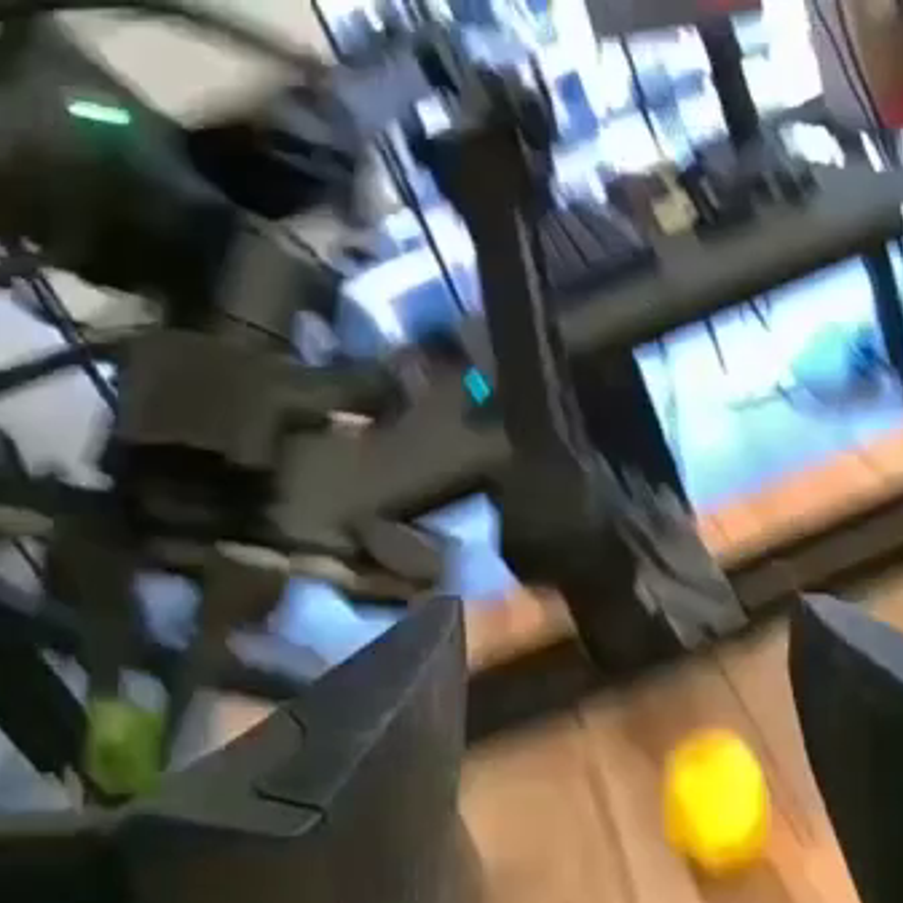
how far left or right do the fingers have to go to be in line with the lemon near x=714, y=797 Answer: 7 centimeters right
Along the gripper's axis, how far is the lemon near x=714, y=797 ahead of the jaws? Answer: 27 centimeters
